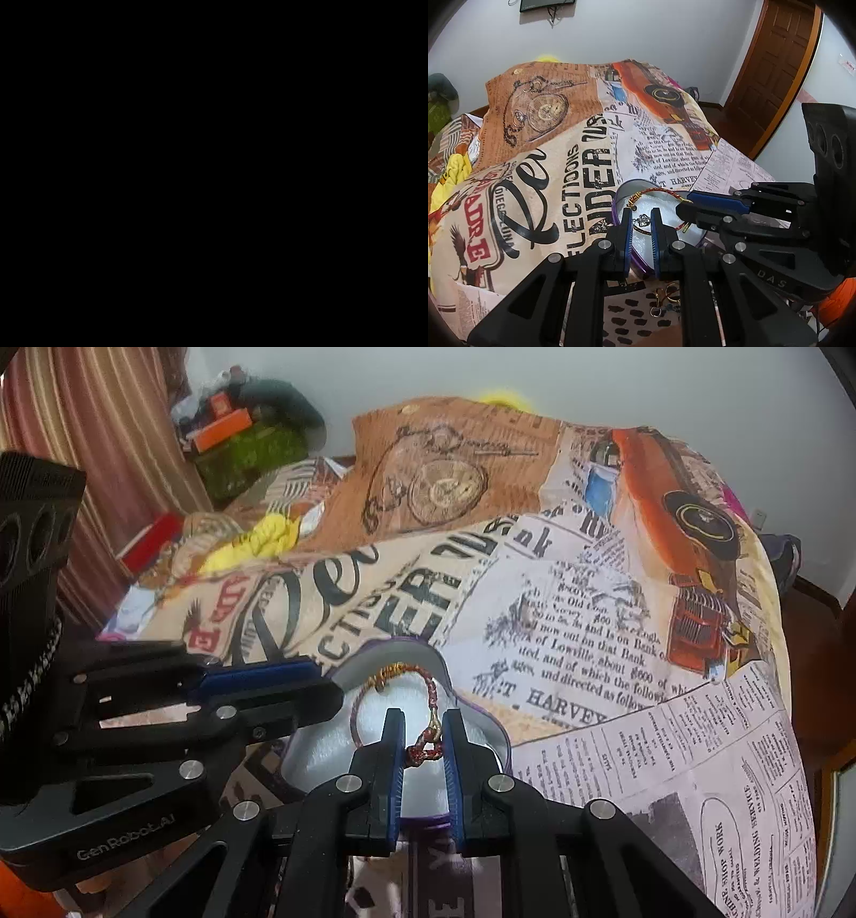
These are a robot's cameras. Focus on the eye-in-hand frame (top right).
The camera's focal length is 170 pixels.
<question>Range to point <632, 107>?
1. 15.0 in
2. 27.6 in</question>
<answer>1</answer>
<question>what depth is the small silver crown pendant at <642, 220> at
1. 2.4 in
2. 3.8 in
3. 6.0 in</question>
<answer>3</answer>
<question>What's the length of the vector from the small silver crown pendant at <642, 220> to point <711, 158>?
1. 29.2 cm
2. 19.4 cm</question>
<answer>2</answer>
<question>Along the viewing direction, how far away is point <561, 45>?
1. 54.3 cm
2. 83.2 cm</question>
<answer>2</answer>
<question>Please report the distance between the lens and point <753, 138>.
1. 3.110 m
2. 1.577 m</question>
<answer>2</answer>
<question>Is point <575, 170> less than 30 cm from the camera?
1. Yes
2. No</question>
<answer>1</answer>
